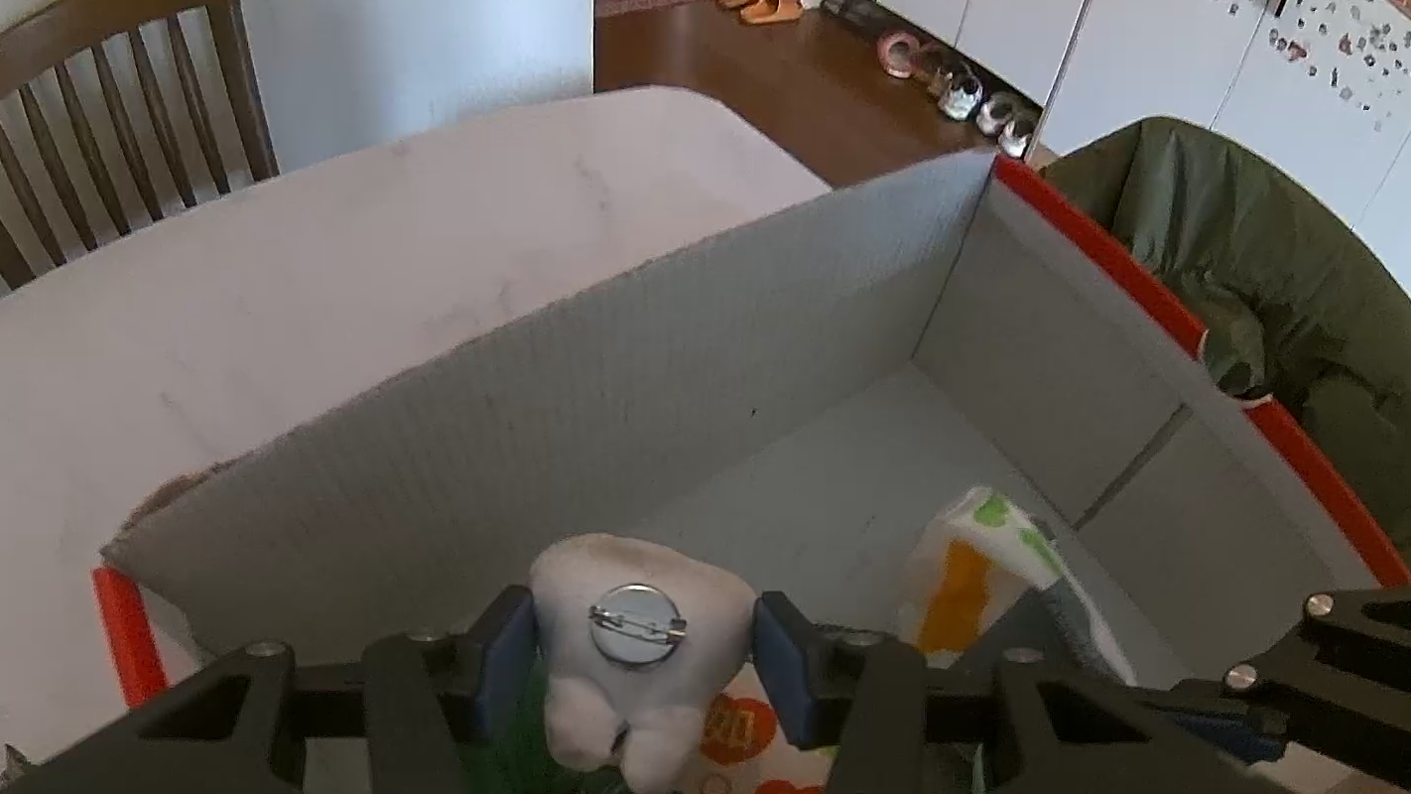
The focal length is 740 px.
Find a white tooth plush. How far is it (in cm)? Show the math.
Position in the image: (631, 648)
Edges: (539, 626), (715, 696)
Size in pixels = sqrt((715 - 539)**2 + (696 - 626)**2) = 189 px
Actual size ~ 3.9 cm
Depth = focal length * actual size / size in pixels = 740 * 3.9 / 189 = 15.3 cm
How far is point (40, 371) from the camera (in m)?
0.274
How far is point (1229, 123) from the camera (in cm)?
114.4
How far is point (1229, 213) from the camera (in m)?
0.439
